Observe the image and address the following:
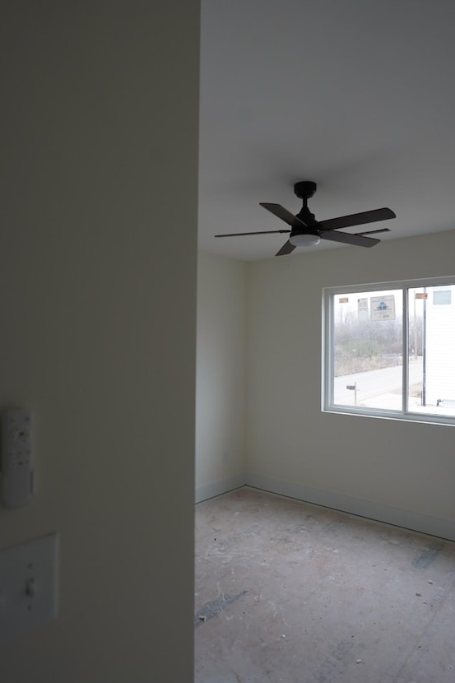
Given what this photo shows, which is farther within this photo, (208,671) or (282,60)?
(208,671)

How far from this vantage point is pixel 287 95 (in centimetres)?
183

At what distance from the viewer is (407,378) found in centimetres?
412

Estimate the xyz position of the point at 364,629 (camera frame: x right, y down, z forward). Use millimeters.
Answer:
(798, 1684, 2577)

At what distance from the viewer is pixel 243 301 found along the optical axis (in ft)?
17.0

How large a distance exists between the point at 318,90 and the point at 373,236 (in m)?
2.47

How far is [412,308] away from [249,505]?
251 cm

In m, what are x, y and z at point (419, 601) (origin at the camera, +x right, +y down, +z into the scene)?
(1.24, 1.68, 2.86)

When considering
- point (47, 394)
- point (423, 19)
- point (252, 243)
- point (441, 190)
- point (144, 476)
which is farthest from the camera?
point (252, 243)

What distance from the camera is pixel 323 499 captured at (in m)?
4.47

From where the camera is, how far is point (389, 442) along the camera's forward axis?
161 inches

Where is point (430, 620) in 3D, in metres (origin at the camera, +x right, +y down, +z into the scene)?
(1.23, 1.68, 2.67)

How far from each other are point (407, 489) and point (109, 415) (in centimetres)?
384

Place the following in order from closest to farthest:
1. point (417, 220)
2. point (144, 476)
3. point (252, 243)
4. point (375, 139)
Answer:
point (144, 476)
point (375, 139)
point (417, 220)
point (252, 243)

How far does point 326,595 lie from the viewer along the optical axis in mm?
2902

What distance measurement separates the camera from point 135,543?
0.83 meters

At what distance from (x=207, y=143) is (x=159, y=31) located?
1.42 meters

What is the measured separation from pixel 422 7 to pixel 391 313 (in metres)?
3.14

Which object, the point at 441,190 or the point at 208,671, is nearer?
the point at 208,671

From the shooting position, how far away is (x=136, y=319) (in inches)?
32.9

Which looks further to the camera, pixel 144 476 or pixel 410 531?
pixel 410 531

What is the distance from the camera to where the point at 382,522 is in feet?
13.3

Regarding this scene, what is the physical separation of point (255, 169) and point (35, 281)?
2174 millimetres
